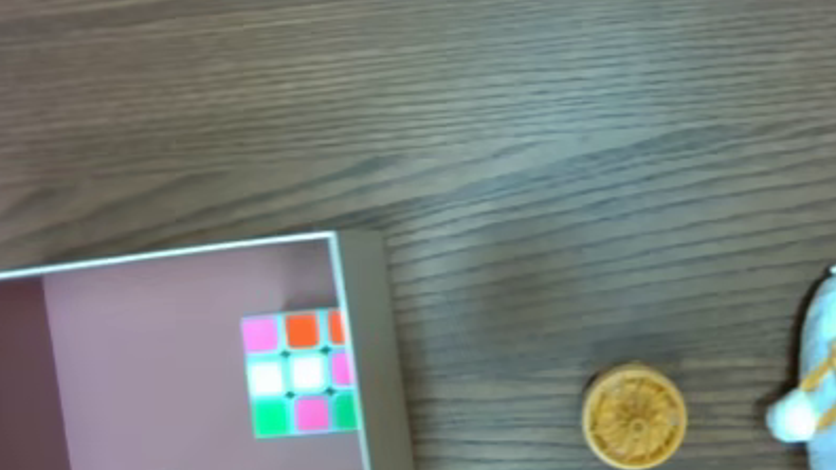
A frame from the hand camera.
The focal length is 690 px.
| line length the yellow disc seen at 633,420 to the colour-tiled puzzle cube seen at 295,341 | 16 centimeters |
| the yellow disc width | 5 centimeters |
